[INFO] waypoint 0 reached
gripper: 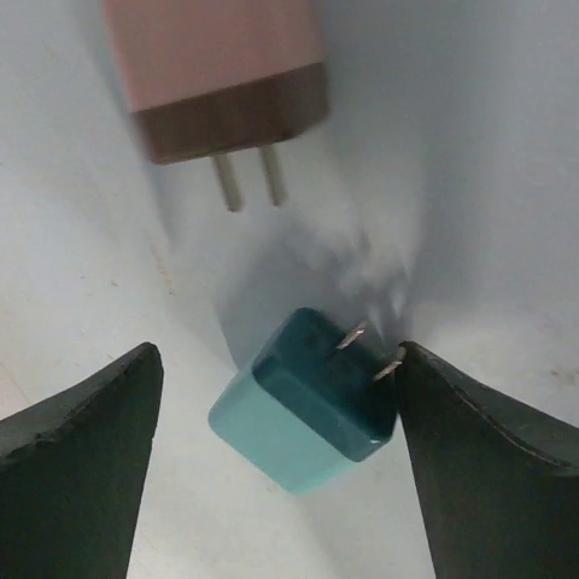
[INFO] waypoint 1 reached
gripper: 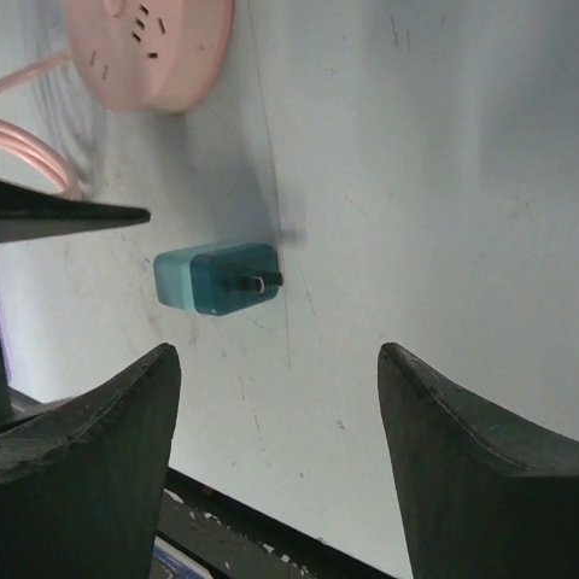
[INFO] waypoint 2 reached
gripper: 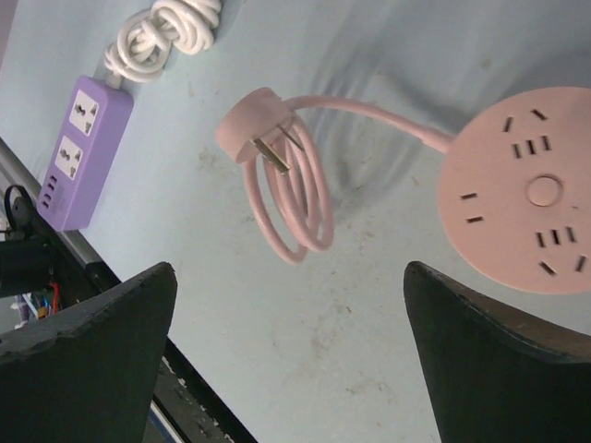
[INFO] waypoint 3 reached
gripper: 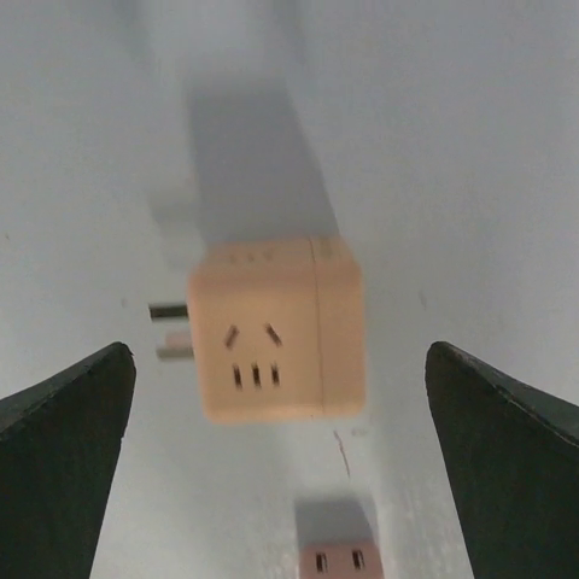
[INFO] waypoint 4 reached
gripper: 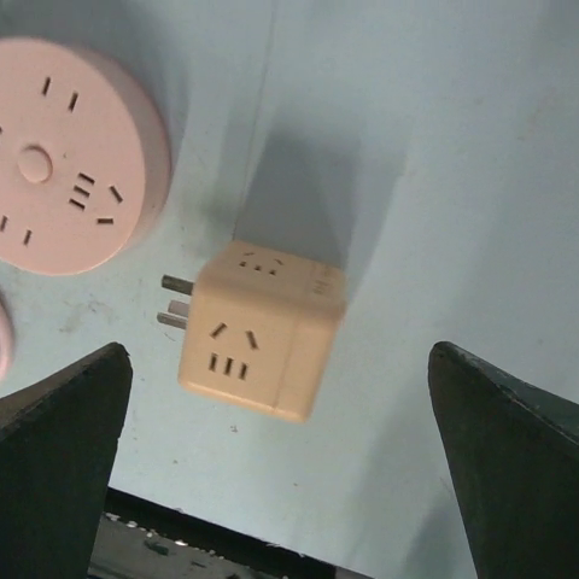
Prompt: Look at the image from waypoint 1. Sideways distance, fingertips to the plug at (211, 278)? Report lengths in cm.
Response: left: 2.8 cm

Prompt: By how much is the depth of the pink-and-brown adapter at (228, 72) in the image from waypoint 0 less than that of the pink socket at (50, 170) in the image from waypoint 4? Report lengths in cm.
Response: 12.0 cm

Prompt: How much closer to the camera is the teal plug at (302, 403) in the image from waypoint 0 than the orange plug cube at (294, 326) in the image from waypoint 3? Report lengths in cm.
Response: 3.1 cm

